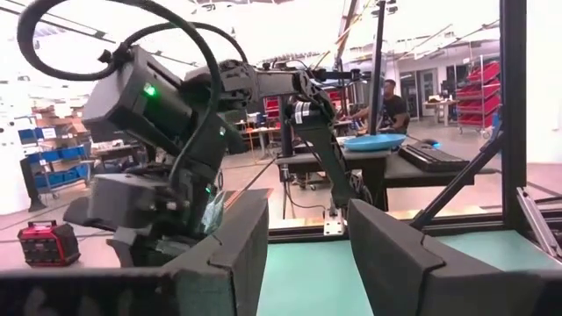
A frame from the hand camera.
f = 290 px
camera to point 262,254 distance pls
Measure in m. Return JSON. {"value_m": 0.089}
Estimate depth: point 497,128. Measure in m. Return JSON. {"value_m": 0.743}
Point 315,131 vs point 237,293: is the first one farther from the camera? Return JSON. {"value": true}
